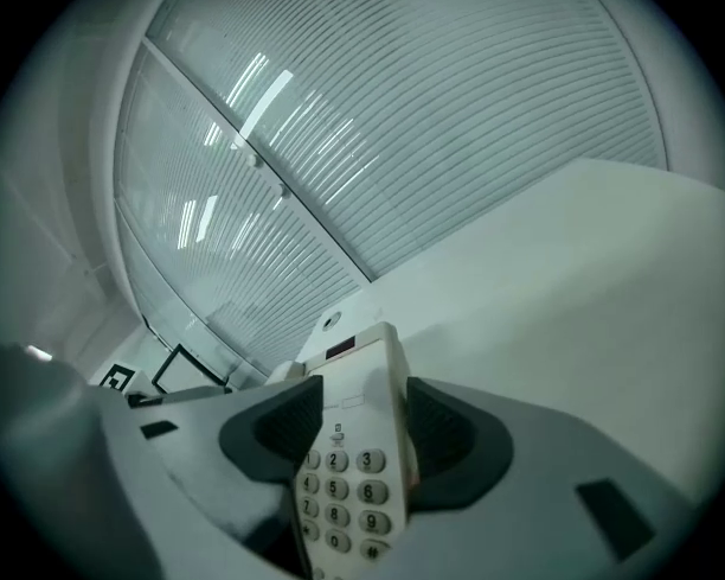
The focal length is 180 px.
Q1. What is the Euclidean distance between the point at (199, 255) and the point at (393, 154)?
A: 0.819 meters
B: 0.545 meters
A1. A: 0.819 meters

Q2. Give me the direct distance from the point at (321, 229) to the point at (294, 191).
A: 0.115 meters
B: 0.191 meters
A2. A: 0.115 meters

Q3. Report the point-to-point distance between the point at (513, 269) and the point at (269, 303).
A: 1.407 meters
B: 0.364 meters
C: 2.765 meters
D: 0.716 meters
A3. D: 0.716 meters

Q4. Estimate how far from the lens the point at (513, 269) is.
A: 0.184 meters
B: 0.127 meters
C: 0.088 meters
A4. A: 0.184 meters

